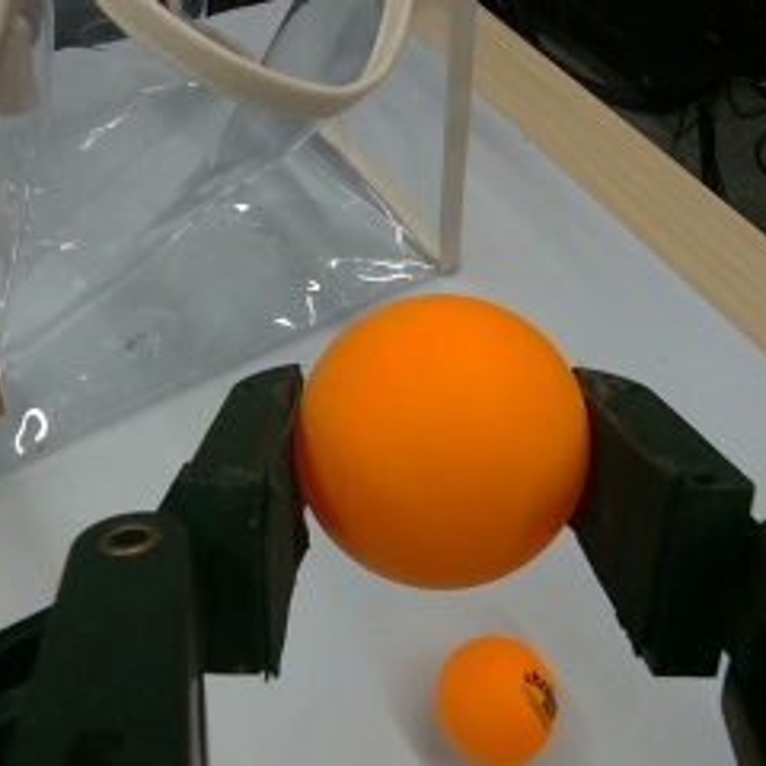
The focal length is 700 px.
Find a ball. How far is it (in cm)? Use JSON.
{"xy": [496, 681], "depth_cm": 21.6}
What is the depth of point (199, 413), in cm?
30.2
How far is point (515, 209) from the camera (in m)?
0.391
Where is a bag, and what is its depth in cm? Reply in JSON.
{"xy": [132, 196], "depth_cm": 37.2}
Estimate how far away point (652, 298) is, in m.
0.360
